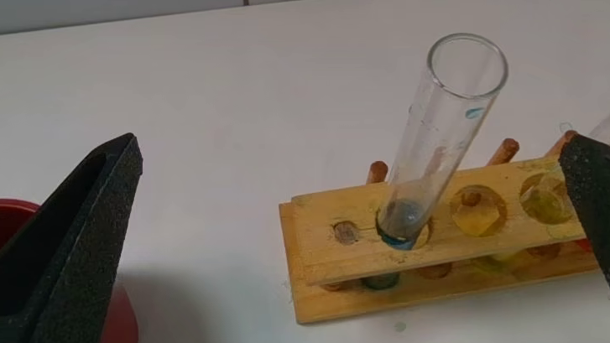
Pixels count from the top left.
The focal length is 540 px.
When the surface at (249, 158) and the surface at (466, 121) are compared by distance to the camera, the closer is the surface at (466, 121).
The direct distance between the surface at (558, 44) and the surface at (249, 158) works out to 22.6 centimetres.
The camera is separated from the surface at (295, 108) by 34.2 centimetres.
From the surface at (88, 318) to the surface at (190, 244) it is 20.9 centimetres.
The surface at (295, 108) and the surface at (466, 121) are 21.1 centimetres apart.
For the surface at (88, 318) versus the surface at (558, 44), closer to the camera is the surface at (88, 318).
In camera coordinates, the surface at (190, 244) has a depth of 30.1 centimetres.
